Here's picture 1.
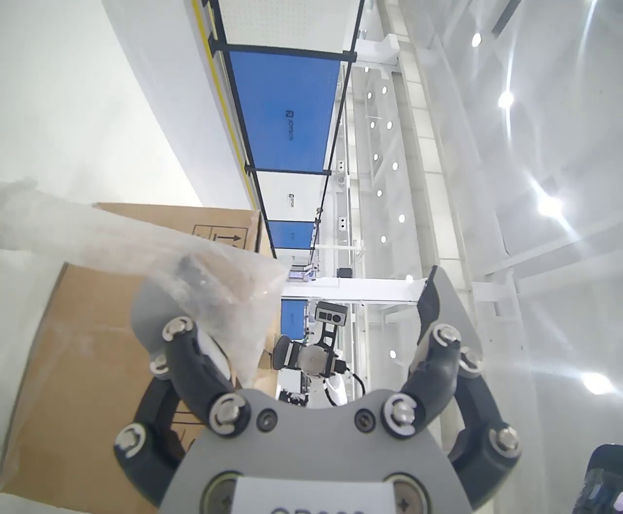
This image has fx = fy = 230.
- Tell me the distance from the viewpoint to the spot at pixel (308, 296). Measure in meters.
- Its depth is about 6.54 m.
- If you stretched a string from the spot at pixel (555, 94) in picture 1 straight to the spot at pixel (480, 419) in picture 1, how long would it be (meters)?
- Roughly 4.52 m in a straight line.
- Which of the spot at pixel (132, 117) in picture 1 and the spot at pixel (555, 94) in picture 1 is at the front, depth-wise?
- It looks like the spot at pixel (132, 117) in picture 1 is nearer.
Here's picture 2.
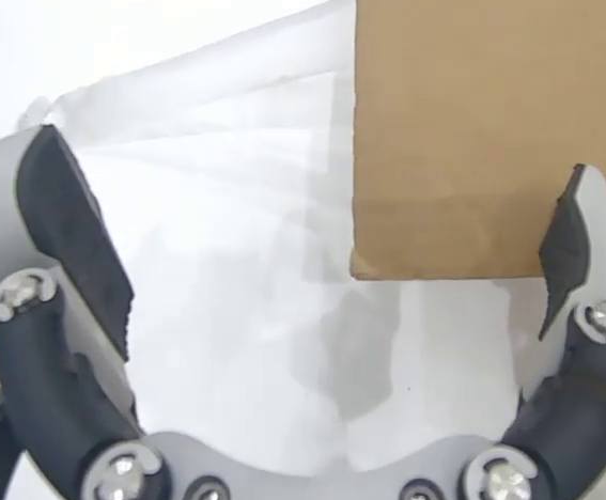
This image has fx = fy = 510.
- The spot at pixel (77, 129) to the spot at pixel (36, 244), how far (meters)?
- I'd say 0.22 m.
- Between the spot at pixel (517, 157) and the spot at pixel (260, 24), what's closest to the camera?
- The spot at pixel (517, 157) is closer.
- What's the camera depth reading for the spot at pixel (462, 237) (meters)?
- Somewhere near 0.15 m.
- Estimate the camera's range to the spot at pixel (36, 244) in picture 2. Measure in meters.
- I'd say 0.09 m.
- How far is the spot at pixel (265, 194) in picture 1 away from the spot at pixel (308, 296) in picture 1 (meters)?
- Roughly 3.69 m.
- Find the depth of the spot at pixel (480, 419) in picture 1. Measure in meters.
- It's roughly 0.07 m from the lens.
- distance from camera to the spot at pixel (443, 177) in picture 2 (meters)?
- The camera is 0.15 m from the spot at pixel (443, 177) in picture 2.
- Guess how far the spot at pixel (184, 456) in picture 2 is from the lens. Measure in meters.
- Somewhere near 0.07 m.
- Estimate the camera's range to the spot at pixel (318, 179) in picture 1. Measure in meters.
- It's 3.24 m away.
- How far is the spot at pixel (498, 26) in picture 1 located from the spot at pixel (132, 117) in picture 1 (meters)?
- About 5.63 m apart.
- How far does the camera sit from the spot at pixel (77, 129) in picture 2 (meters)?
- I'd say 0.28 m.
